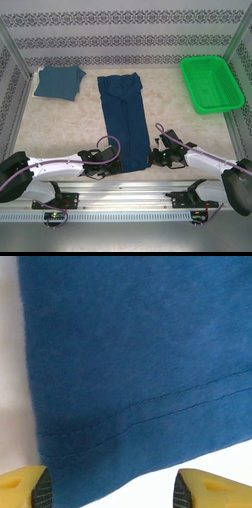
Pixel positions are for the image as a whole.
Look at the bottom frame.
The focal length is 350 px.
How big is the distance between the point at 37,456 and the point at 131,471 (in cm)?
3.1

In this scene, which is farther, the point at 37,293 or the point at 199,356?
the point at 199,356

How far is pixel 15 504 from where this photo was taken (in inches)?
2.79

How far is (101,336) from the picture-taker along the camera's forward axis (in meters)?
0.104

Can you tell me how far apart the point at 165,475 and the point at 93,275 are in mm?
79

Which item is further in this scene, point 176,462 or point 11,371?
point 176,462

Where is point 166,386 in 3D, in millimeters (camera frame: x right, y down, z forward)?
(13, 1, 119)

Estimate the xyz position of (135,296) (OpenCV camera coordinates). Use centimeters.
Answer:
(0.3, -2.6, 10.4)

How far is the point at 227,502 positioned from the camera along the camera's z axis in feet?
0.243

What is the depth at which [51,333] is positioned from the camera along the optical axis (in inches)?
3.81

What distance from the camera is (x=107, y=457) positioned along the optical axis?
4.40 inches

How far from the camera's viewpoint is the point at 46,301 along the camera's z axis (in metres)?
0.093

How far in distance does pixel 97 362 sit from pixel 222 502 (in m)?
0.052

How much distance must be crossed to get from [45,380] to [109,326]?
2.4cm

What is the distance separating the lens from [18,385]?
0.330 ft

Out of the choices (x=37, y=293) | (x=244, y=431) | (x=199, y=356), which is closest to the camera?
(x=37, y=293)

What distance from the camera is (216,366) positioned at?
124 mm
